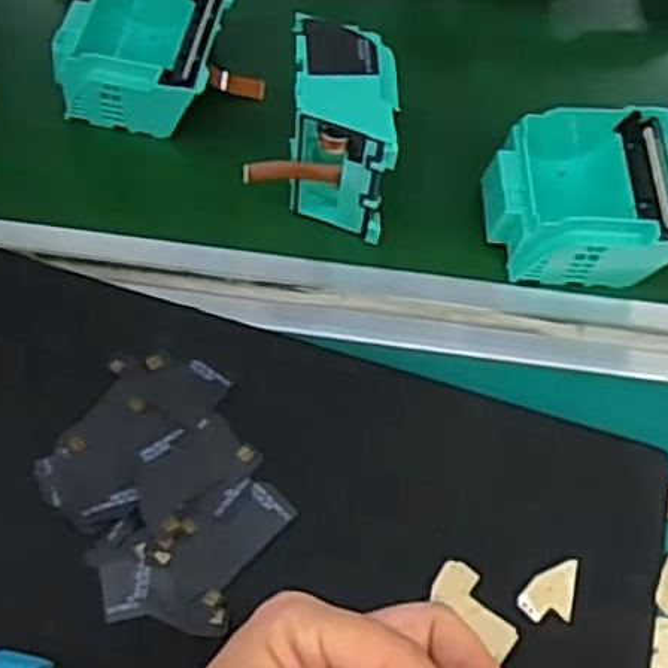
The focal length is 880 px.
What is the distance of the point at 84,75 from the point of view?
396 millimetres

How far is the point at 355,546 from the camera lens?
13.11 inches

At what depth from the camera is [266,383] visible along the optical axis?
0.354 metres

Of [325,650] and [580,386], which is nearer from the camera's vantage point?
[325,650]

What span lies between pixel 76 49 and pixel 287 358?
0.185 m

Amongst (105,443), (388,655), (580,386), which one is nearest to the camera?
(388,655)

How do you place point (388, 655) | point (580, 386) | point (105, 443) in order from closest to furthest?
1. point (388, 655)
2. point (105, 443)
3. point (580, 386)

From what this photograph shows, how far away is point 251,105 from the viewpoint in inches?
17.41

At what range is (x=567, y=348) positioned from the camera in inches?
15.08

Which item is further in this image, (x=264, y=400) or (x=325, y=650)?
(x=264, y=400)

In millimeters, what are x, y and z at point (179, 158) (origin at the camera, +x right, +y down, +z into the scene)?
(-76, -86, 428)

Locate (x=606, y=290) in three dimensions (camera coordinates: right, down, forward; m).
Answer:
(0.121, -0.020, 0.404)

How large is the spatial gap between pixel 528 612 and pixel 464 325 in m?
0.120

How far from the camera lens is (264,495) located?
33.5cm

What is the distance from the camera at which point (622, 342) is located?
38.7 centimetres

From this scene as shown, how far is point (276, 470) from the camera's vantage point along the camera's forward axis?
0.341 metres

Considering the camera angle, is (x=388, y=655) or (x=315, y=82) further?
(x=315, y=82)

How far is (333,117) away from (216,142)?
0.348 feet

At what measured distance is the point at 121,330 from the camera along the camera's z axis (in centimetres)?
35.7

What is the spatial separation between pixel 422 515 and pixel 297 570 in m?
0.053

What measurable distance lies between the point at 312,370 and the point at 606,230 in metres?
0.136

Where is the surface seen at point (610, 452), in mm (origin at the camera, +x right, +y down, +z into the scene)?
(108, 46, 357)

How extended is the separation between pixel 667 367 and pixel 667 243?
5.3 cm
